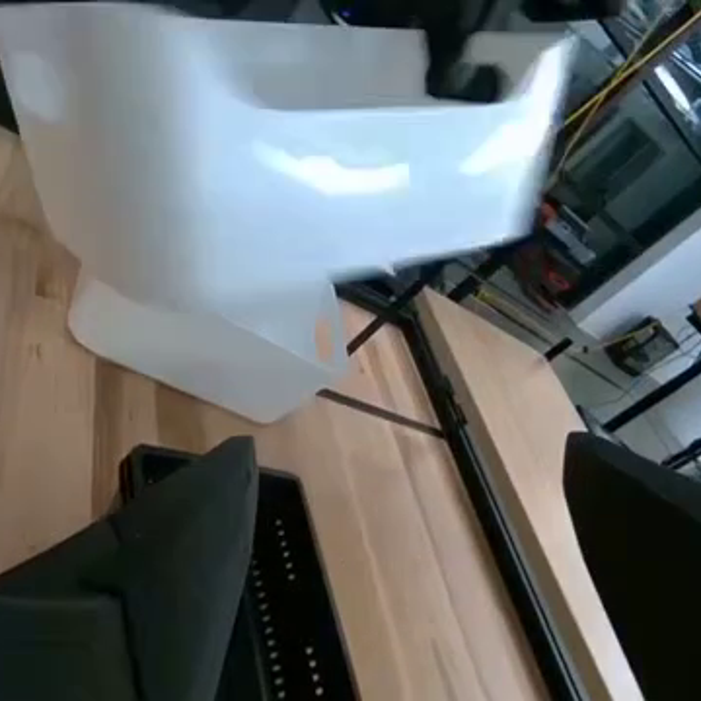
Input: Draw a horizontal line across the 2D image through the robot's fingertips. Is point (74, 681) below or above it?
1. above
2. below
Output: 2
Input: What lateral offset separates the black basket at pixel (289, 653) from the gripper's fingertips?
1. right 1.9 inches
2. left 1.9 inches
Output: 2
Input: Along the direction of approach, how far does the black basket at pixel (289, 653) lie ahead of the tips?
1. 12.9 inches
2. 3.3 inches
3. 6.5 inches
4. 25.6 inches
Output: 3
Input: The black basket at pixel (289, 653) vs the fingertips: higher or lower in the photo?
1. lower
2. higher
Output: 1
